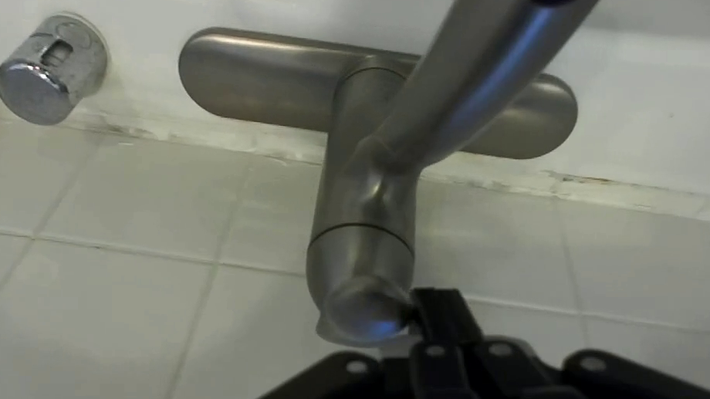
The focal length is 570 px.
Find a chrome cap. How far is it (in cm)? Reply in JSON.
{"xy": [52, 69], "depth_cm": 32.8}
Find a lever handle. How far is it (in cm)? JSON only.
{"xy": [368, 312], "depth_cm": 23.7}
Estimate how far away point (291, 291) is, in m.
0.335
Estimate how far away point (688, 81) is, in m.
0.350
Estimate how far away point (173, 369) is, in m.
0.293
